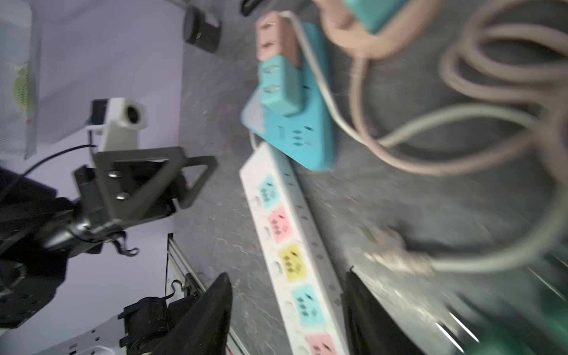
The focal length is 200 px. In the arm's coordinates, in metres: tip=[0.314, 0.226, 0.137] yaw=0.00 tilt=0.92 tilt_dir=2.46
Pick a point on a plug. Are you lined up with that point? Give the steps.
Plug: pixel (275, 31)
Where the gripper would land if it went straight down: (381, 241)
Offset right in the image ≈ -0.063 m
Offset up in the image ≈ 0.179 m
Image right, in the arm's axes = (cos(yaw), sin(yaw)) = (cos(0.00), sin(0.00)) = (1.000, 0.000)
Image up, in the arm's axes = (-sin(yaw), cos(yaw)) = (0.000, 1.000)
Move = offset right × image right + offset up × image up = -0.063 × (1.000, 0.000) + 0.179 × (0.000, 1.000) = (-0.063, 0.179) m
Target = tip + move = (0.314, 0.226) + (-0.063, 0.179) = (0.251, 0.405) m
Length of the move = √((-0.063)² + 0.179²) = 0.190 m
Lined up (within 0.02 m)? 0.190 ≥ 0.02, so no
